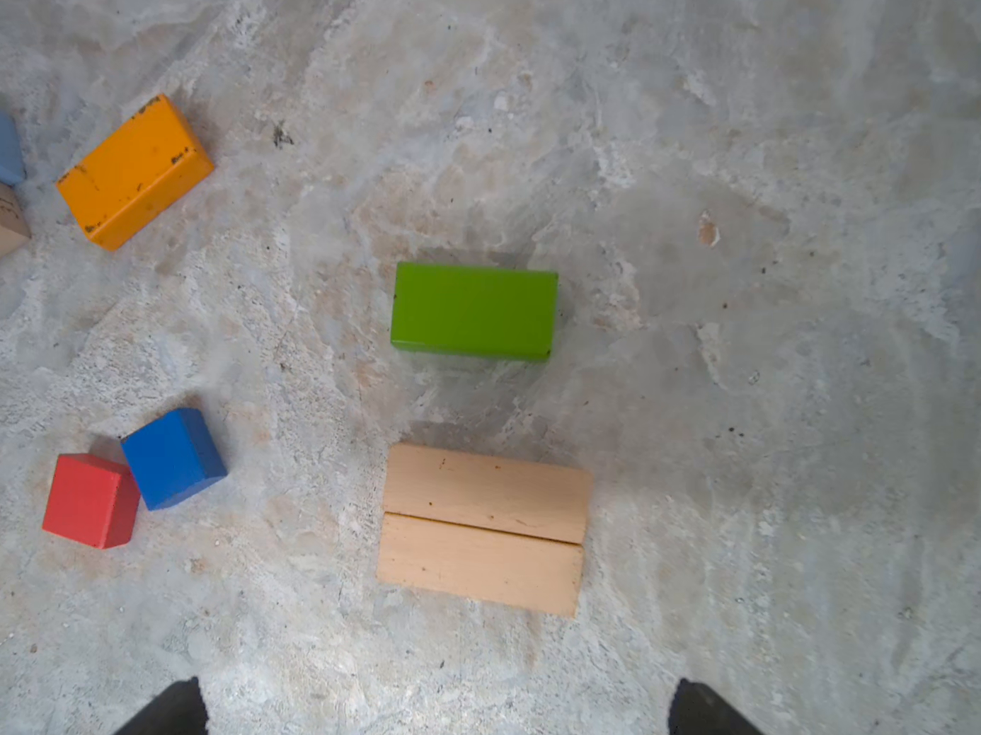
**If someone viewed this photo upside down, would the green brick at 461,310 look lower than the red cube at 93,499 to them?**
yes

**If a visual-servo error is the green brick at 461,310's pixel position minus the red cube at 93,499's, does the x part of that error point left or right?**
right

**Suppose the camera were aimed squarely at the yellow brick at 149,163. Which way, left or right, should it pan to center the green brick at 461,310?**
right

**Which edge of the yellow brick at 149,163, right or left as the camera sees it, should a person grab to hold it at the end nearest the gripper?**
right

